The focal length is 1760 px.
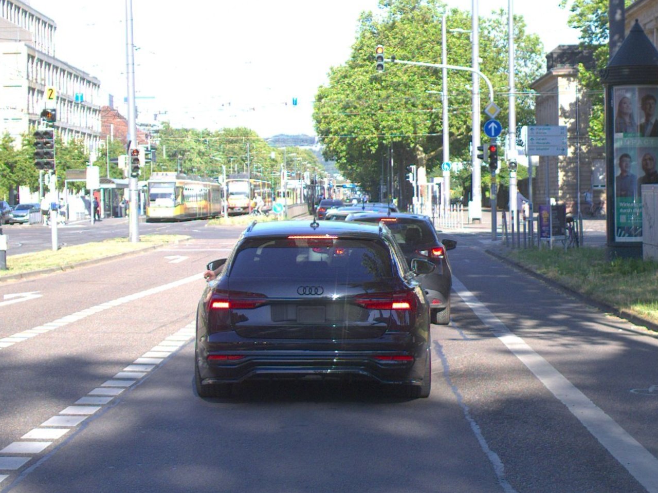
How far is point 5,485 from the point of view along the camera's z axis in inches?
386

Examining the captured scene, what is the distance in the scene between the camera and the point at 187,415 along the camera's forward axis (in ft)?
43.1

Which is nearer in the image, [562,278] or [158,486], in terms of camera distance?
[158,486]

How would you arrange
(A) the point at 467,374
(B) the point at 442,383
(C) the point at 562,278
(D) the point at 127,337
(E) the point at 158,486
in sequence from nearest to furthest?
1. (E) the point at 158,486
2. (B) the point at 442,383
3. (A) the point at 467,374
4. (D) the point at 127,337
5. (C) the point at 562,278

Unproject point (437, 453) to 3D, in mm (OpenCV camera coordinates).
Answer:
(671, 1279, 10913)

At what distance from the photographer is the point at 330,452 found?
11.1 meters

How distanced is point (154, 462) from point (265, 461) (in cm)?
67

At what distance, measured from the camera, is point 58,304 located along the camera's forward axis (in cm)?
2635

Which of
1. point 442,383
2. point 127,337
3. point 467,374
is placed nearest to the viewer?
point 442,383

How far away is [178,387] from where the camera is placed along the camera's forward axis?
49.8 ft

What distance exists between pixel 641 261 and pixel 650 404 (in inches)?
834

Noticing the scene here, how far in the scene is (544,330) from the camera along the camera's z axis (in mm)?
22336

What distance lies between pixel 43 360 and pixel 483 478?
26.2 ft

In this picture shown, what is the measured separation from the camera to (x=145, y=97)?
58641mm

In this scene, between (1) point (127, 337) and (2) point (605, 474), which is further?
(1) point (127, 337)

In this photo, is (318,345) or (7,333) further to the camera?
(7,333)

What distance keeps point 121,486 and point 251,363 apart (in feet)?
12.1

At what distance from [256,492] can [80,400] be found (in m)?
4.86

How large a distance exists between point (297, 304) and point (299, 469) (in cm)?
298

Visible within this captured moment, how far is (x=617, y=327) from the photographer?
22.9 meters

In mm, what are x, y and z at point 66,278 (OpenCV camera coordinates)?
(-5021, 605, 33850)

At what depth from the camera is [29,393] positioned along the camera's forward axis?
574 inches

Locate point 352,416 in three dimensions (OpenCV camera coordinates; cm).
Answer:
(18, 125, 1302)
